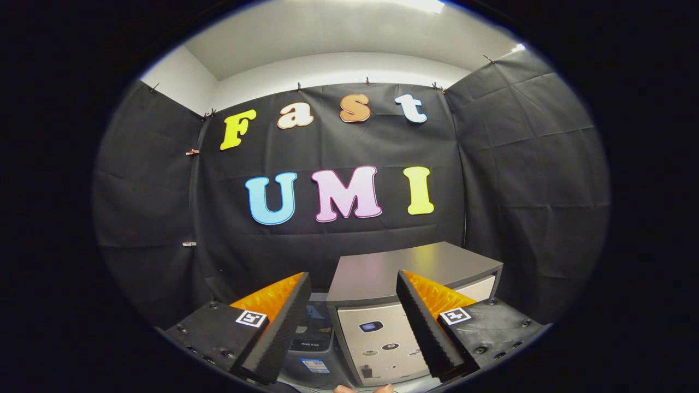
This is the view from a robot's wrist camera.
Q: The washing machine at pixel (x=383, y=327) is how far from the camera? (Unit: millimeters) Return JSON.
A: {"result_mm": 276}
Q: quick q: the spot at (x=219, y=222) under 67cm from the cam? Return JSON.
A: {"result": false}
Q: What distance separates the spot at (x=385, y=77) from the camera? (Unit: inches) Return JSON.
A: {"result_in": 40.3}
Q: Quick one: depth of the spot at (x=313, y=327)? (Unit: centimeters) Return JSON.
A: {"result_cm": 42.7}
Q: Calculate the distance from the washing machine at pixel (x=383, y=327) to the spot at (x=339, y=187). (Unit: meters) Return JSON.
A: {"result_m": 0.796}
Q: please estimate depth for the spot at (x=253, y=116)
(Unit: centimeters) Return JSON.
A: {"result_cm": 96.3}
